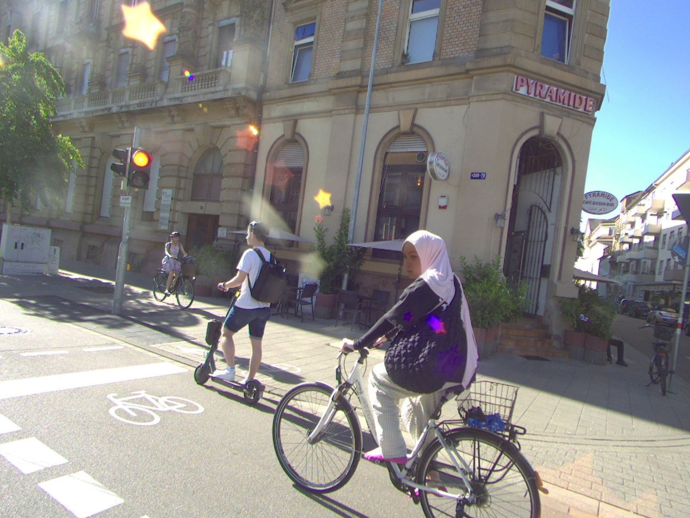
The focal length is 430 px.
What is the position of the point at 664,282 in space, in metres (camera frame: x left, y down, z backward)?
(-33.41, 2.33, -43.17)

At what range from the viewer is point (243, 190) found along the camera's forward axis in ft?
46.8

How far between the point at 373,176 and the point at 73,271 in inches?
472

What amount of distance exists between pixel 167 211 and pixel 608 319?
14802mm

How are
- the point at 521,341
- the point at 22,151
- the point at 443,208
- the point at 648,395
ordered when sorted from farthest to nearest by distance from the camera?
1. the point at 22,151
2. the point at 443,208
3. the point at 521,341
4. the point at 648,395

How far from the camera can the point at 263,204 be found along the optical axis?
13.9 metres

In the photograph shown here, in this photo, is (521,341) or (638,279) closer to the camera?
(521,341)

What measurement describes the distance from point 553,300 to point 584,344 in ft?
3.86

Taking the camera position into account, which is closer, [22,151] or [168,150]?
[22,151]

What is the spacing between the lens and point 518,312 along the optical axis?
9255 mm

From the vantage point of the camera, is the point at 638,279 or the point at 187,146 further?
the point at 638,279

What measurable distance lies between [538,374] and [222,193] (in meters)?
11.4

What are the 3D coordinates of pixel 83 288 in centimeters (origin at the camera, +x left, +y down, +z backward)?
(716, 79, -1194)

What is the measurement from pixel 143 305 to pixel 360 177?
6.12 metres

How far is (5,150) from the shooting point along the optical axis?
1343cm

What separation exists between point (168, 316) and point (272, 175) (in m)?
6.24

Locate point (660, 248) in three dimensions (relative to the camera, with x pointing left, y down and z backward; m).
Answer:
(-35.11, -1.07, -45.99)

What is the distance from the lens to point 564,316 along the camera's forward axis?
1006 cm

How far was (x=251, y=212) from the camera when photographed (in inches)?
558

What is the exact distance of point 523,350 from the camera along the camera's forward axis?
9.32 metres

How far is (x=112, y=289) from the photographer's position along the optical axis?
12475 mm

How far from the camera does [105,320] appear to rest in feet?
26.5

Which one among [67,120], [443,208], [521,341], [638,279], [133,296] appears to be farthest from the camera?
[638,279]
